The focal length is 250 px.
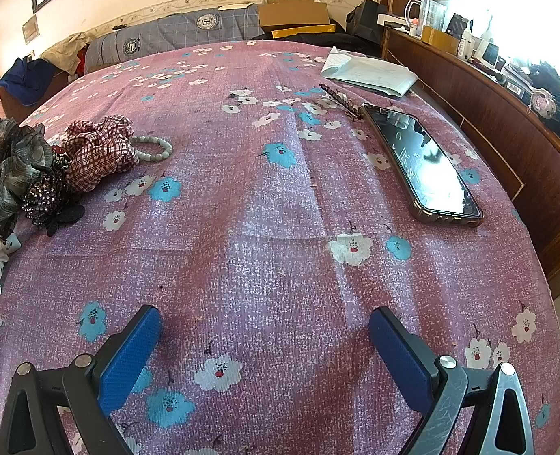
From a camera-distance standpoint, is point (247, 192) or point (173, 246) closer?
point (173, 246)

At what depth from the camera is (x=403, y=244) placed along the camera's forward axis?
14.0cm

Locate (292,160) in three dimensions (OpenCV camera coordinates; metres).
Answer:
(0.010, -0.049, 0.181)

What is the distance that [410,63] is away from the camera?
562 mm

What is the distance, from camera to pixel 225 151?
0.190 metres

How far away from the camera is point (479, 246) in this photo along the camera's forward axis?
0.142 metres

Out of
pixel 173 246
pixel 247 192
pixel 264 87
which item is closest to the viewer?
pixel 173 246

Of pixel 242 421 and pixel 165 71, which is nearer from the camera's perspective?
pixel 242 421

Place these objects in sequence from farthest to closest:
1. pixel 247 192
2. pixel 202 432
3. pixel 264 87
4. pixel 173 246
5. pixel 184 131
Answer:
1. pixel 264 87
2. pixel 184 131
3. pixel 247 192
4. pixel 173 246
5. pixel 202 432

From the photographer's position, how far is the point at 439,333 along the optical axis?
0.343 ft

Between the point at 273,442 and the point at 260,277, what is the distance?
0.080m

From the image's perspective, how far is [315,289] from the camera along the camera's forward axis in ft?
0.393

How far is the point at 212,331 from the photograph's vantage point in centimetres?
10.3

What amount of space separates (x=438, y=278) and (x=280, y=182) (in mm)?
120

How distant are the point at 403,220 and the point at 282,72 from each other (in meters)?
0.293

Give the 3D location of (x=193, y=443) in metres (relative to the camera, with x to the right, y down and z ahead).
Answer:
(-0.034, 0.090, 0.070)

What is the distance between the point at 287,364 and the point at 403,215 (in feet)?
0.395

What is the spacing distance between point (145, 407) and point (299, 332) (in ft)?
0.262

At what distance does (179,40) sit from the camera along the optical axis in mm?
1132

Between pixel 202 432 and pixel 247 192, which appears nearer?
pixel 202 432

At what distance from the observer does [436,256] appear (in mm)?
135

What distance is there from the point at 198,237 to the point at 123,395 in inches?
3.67

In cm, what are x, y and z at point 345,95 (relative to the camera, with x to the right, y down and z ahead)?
(7.9, -15.7, 26.2)
